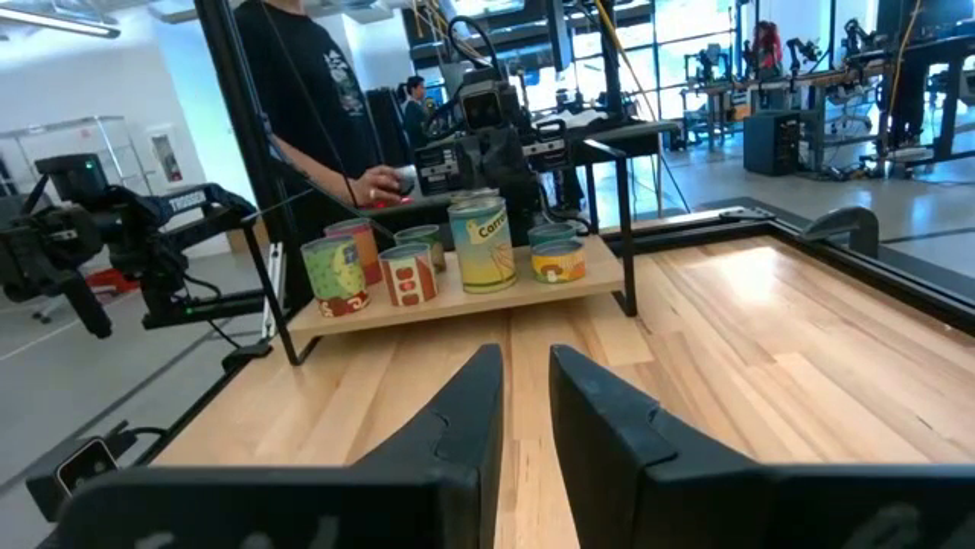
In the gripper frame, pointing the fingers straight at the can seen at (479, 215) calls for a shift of 1.5 centimeters to the left and 7.2 centimeters down.
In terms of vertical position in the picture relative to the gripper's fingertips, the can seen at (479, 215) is further up.
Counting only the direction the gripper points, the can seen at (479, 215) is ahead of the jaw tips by 43.9 centimeters.
